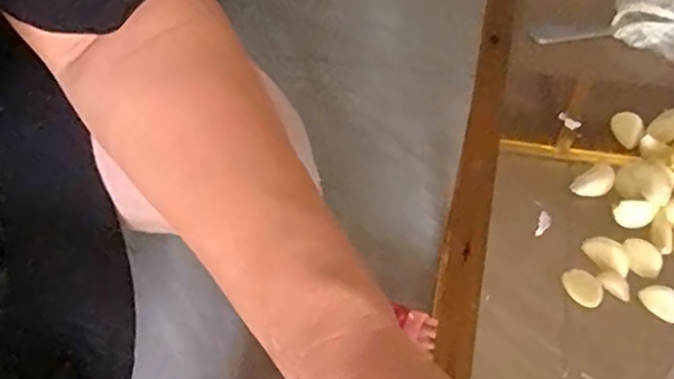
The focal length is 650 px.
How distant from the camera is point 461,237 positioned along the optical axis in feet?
1.29

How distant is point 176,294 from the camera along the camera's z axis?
828 mm

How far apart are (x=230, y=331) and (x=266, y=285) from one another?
0.58 m

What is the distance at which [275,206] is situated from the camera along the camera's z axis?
0.25m

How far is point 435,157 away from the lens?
94.4 centimetres

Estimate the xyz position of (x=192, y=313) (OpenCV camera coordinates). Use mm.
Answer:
(-186, 160, 812)

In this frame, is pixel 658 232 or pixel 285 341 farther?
pixel 658 232

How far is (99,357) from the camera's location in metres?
0.44

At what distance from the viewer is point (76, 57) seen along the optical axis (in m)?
0.31

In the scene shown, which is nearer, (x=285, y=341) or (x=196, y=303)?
(x=285, y=341)

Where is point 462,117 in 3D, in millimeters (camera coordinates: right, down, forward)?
(185, -104, 977)

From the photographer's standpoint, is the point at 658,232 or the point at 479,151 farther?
the point at 479,151

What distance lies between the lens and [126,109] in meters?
0.29

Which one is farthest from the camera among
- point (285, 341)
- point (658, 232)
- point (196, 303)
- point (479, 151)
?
point (196, 303)

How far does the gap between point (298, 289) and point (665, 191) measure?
0.815 ft

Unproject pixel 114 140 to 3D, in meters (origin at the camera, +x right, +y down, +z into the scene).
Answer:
(-0.105, -0.022, 0.306)

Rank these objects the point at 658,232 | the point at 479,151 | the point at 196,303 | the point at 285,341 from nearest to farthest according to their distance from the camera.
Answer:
1. the point at 285,341
2. the point at 658,232
3. the point at 479,151
4. the point at 196,303

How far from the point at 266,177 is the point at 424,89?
813 mm

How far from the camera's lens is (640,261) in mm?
367

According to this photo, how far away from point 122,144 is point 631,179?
288 mm

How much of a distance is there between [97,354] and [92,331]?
0.02m

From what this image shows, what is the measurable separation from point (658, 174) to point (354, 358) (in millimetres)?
256

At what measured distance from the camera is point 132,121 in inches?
11.26
